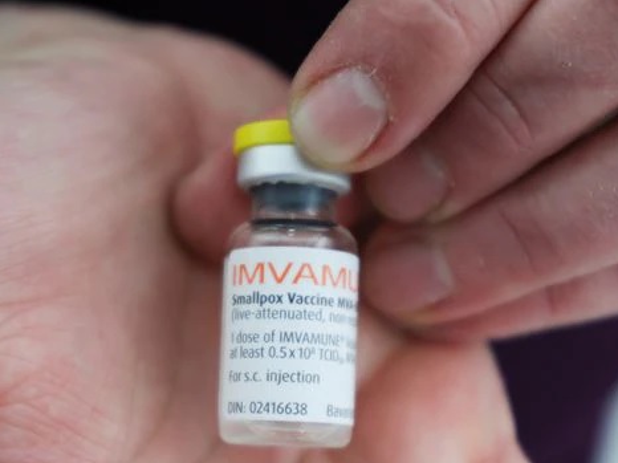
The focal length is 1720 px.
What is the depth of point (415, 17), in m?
0.181
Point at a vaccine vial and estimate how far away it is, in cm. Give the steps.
Location: (288, 301)
Edge pixels: (281, 121), (291, 445)
Apparent size = √((291 - 281)² + (445 - 121)²) = 324 px
Physical size ≈ 3.7 cm
Distance = focal length · physical size / apparent size = 1720 · 3.7 / 324 = 19.6 cm
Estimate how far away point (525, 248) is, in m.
0.199
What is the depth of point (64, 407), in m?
0.190
